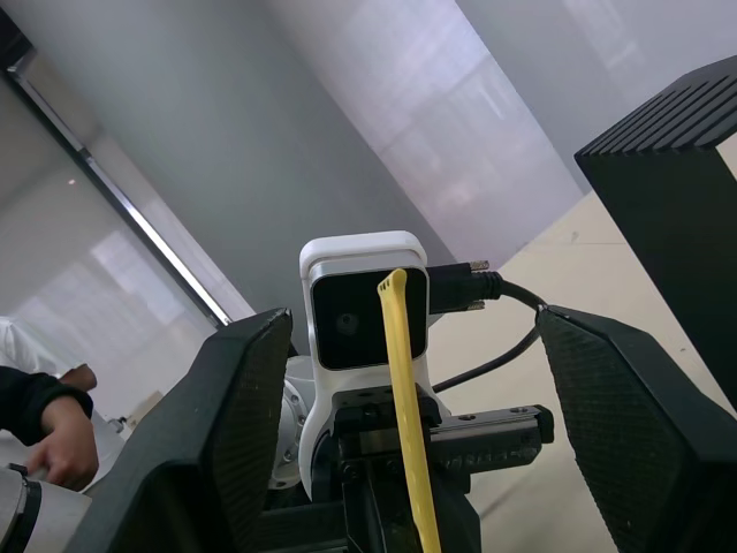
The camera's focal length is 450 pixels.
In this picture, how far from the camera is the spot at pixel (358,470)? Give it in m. 0.143 m
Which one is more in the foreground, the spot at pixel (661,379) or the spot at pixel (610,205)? the spot at pixel (661,379)
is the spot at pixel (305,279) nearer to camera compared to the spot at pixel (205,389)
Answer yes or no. no
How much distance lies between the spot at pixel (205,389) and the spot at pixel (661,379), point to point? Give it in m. 0.067 m
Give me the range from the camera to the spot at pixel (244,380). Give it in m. 0.071 m
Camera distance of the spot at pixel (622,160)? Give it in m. 0.165 m
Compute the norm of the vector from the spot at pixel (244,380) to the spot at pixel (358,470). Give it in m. 0.088 m
